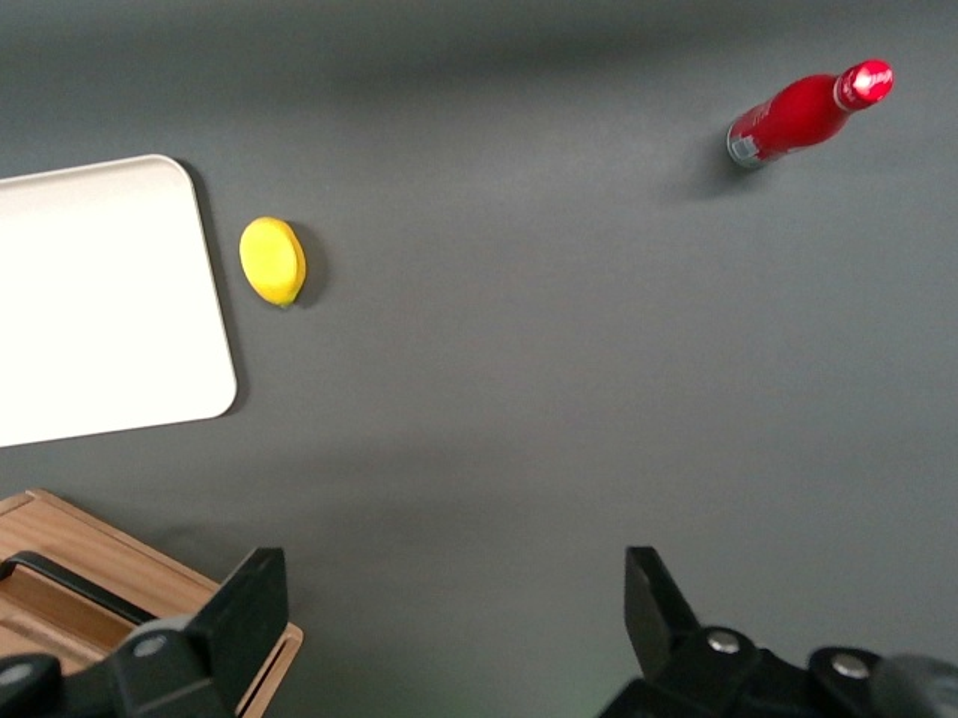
> Which object, the pale rectangular tray or the red bottle, has more distance to the camera?
A: the pale rectangular tray
B: the red bottle
A: the pale rectangular tray
> Estimate the yellow lemon's real width, not how big it looks in the image.
A: 6.2 cm
B: 10.2 cm
A: 6.2 cm
> need width of the red bottle
A: 5.3 cm
B: 23.9 cm
C: 11.2 cm
A: 5.3 cm
> I want to know how far the red bottle at (810, 109) is from the yellow lemon at (271, 262).
A: 27.7 cm
B: 47.8 cm
B: 47.8 cm
> Length of the straight line joining the black handle at (68, 582) and the pale rectangular tray at (107, 299)?
A: 17.6 cm
B: 27.8 cm
B: 27.8 cm
